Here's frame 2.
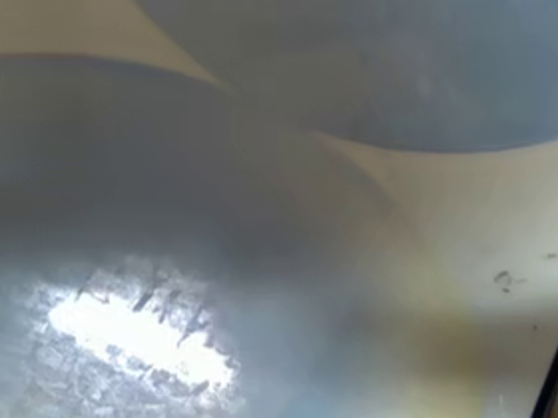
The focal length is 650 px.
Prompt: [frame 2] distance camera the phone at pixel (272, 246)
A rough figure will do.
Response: 7 centimeters, roughly.

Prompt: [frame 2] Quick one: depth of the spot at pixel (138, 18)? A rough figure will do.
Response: That's 6 centimeters.

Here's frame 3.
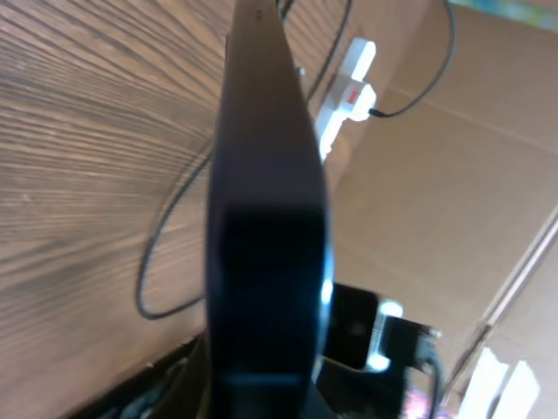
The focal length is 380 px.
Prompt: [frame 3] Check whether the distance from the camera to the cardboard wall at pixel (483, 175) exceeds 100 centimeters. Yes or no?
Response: no

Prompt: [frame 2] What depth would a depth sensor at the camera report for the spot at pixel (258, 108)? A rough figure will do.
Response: Roughly 7 centimeters from the viewpoint.

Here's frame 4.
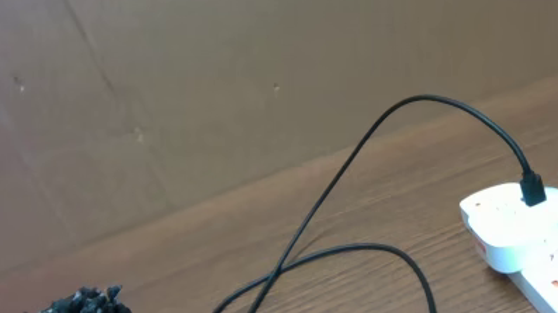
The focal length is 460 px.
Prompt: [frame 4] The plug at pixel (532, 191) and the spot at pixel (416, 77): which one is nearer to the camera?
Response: Looks like the plug at pixel (532, 191).

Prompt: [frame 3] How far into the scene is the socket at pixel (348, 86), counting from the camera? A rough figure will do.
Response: Close to 53 centimeters.

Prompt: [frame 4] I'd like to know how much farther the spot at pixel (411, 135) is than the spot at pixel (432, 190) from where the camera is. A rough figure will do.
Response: The spot at pixel (411, 135) is 13 centimeters farther back.

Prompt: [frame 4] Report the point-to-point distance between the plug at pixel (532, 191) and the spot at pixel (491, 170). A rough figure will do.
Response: I get 17 centimeters.

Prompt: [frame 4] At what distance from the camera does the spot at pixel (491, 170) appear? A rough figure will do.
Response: 45 centimeters, roughly.

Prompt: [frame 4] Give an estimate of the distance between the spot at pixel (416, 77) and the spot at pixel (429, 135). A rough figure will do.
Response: Just about 9 centimeters.

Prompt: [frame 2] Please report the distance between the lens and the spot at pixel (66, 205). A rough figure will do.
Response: About 7 centimeters from the camera.

